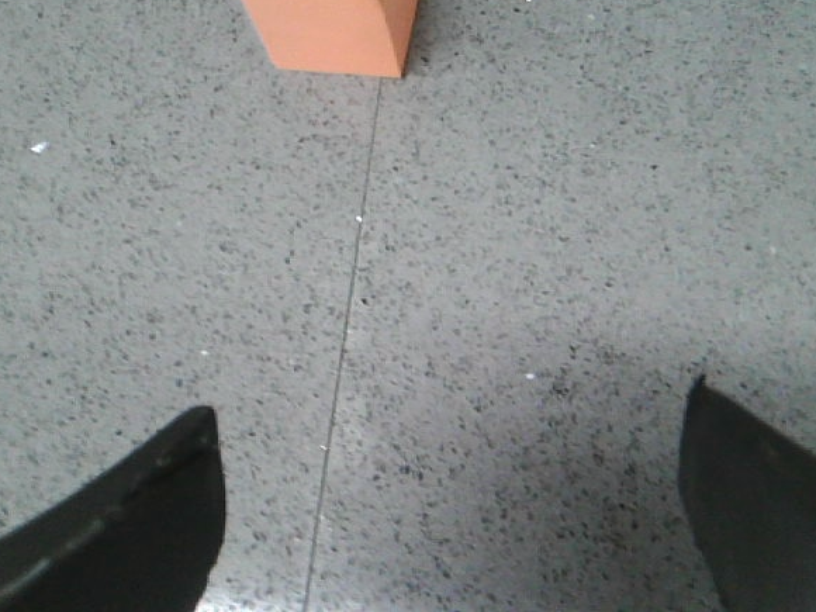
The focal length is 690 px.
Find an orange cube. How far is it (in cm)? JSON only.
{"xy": [328, 0], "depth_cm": 27.7}
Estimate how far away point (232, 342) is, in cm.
27.6
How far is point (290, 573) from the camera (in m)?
0.24
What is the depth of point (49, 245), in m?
0.30
